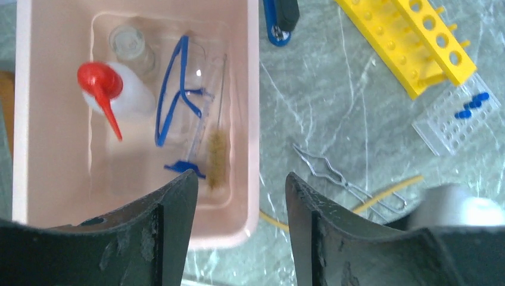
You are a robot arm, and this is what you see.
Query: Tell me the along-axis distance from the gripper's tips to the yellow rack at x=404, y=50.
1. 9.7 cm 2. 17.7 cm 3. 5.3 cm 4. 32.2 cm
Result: 4.
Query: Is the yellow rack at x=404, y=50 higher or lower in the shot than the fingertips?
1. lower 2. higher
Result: 2.
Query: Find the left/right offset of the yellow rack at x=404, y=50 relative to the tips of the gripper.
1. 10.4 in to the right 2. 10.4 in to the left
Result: 1.
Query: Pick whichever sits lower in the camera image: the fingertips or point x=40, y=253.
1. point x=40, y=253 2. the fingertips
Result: 1.
